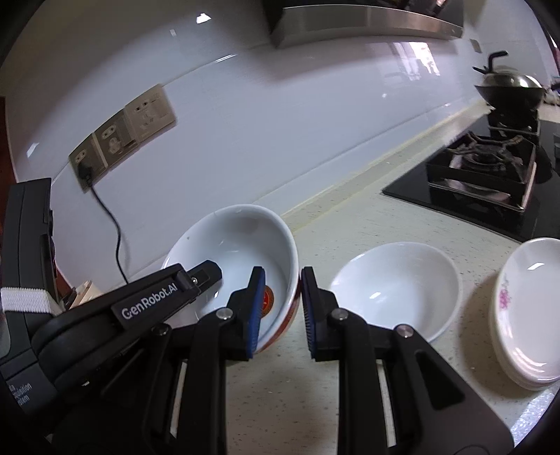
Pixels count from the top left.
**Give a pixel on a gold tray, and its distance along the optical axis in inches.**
not in frame

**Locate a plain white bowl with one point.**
395,284

